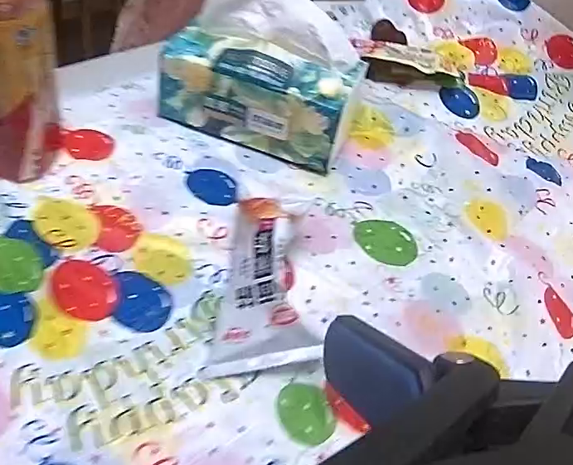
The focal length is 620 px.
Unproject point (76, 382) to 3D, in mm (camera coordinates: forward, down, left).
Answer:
(341, 90, 119)

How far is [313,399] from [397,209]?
194mm

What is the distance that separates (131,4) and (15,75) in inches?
21.00

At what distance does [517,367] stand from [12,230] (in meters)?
0.372

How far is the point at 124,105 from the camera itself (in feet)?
1.762

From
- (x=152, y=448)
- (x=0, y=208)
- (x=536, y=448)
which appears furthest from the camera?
(x=0, y=208)

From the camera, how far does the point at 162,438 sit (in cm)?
32.9

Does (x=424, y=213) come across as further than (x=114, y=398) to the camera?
Yes

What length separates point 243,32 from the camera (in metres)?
0.497

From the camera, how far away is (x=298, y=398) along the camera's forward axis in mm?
365

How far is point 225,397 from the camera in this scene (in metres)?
0.358

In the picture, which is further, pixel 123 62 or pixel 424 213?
pixel 123 62

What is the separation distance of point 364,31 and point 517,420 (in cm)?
67.9

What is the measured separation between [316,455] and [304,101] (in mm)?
264

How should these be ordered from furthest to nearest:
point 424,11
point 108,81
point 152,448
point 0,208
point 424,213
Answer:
point 424,11
point 108,81
point 424,213
point 0,208
point 152,448

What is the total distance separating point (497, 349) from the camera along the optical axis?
0.419 meters

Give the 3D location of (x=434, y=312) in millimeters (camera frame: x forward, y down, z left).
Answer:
(433, 57, -107)

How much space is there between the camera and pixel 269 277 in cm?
37.2

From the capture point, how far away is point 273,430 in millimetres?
347

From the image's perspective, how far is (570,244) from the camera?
508mm

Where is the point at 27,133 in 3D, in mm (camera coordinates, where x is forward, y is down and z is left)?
(419, -72, 187)

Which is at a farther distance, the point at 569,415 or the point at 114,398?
the point at 114,398

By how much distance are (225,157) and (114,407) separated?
0.244 meters
